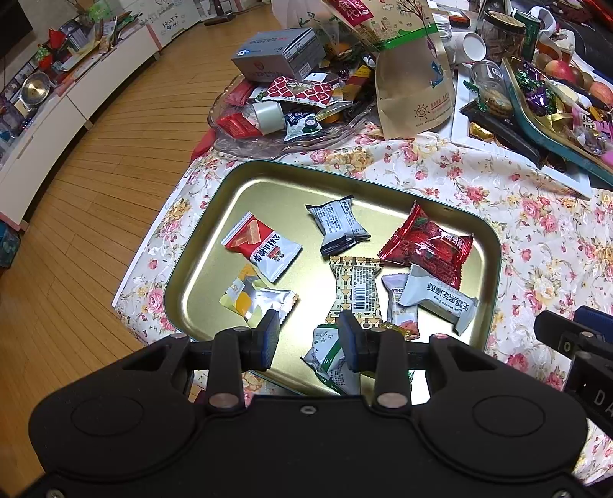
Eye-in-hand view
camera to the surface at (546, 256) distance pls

23.6 centimetres

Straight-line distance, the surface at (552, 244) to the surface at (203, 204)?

42.0 centimetres

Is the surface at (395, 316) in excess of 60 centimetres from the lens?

no

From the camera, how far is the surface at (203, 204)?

32.8 centimetres

